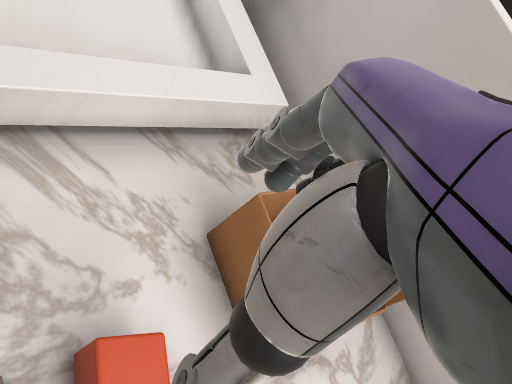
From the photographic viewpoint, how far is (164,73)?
0.432 meters

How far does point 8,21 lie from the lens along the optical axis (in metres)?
0.418

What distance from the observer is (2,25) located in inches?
16.21

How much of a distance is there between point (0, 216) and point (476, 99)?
0.351m

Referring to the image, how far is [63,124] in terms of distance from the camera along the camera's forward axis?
0.398 m

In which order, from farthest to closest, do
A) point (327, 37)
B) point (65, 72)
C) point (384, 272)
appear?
point (327, 37)
point (65, 72)
point (384, 272)

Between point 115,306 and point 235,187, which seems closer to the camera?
point 115,306

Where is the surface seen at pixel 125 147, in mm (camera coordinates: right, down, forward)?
(-126, -43, 444)

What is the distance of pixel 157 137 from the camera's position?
473mm

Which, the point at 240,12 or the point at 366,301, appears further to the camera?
the point at 240,12

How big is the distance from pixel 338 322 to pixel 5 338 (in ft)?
0.964

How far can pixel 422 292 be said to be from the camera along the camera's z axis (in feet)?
0.237

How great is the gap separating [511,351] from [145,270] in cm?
36.5

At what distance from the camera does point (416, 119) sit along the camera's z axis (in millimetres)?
87

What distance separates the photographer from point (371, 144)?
97mm

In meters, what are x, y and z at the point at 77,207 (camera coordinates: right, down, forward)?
(-0.150, 0.013, 0.386)

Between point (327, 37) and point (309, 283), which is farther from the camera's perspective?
point (327, 37)

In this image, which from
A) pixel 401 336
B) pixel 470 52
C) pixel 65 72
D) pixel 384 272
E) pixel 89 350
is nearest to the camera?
pixel 384 272

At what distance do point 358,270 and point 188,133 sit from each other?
0.431m

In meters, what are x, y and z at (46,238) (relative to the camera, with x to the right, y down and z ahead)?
(-0.164, 0.036, 0.359)

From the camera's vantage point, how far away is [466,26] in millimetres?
451

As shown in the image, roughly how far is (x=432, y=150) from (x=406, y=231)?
0.048ft

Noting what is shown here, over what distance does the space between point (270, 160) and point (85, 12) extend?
381mm
